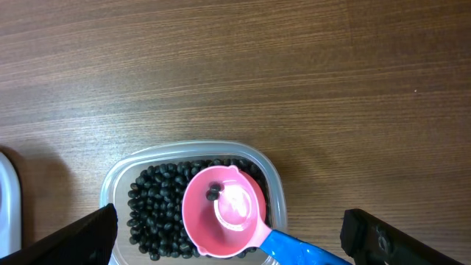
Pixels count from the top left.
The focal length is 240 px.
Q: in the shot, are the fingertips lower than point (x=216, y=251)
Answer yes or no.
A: No.
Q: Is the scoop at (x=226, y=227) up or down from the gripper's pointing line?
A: Go down.
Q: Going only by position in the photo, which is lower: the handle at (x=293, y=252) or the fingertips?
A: In the photo, the handle at (x=293, y=252) appears lower than the fingertips.
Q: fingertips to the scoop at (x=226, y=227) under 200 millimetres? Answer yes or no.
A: yes
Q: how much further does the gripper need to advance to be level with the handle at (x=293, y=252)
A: Close to 46 millimetres.
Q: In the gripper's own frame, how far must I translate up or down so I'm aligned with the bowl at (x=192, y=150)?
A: Go 26 millimetres down.
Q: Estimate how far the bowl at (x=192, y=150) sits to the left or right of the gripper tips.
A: Looks like 34 millimetres left.
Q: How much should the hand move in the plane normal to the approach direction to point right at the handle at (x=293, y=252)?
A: Go 42 millimetres right and 76 millimetres down.
